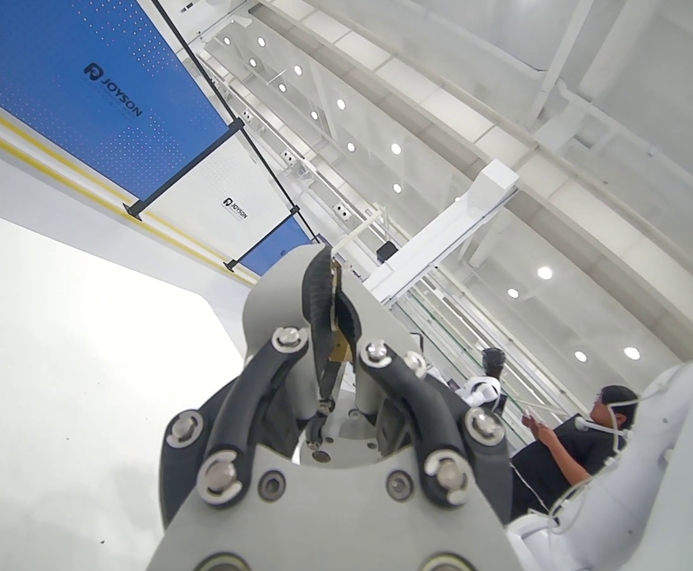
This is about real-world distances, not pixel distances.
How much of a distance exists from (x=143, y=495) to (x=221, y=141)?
8.628 feet

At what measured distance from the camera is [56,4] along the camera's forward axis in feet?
3.929

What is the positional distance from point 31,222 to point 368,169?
6.937 metres

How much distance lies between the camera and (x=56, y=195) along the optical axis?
1.540m

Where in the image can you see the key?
(342, 348)

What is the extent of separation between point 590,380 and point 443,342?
337.5 centimetres

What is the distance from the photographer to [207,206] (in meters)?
2.789

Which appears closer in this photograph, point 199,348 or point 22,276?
point 22,276

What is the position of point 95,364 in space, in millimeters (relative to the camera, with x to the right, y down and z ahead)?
(-310, 98, 360)

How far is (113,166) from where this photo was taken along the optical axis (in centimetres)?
197.0

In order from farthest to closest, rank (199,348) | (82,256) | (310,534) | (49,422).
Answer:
(199,348) → (82,256) → (49,422) → (310,534)

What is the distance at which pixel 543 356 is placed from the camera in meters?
6.831

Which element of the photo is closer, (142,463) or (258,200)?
(142,463)

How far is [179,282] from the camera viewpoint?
221.5 cm

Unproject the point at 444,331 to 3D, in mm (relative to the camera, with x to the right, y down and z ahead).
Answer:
(2348, 1101, 7241)

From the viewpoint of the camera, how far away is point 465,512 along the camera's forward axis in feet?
0.209

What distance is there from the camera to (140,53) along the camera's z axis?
1.595 metres

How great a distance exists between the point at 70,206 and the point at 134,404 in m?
1.882
